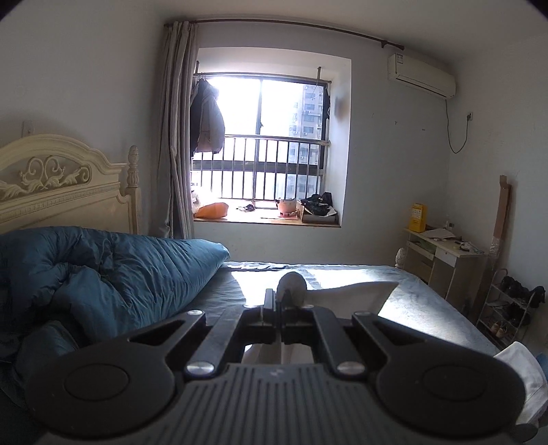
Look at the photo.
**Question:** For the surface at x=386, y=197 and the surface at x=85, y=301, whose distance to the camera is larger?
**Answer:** surface at x=386, y=197

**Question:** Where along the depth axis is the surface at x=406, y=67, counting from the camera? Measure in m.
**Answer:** 1.75

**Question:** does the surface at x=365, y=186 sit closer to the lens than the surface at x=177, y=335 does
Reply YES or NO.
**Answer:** NO

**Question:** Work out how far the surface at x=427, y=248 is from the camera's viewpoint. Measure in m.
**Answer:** 1.95

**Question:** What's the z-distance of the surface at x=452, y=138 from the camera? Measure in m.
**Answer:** 2.02

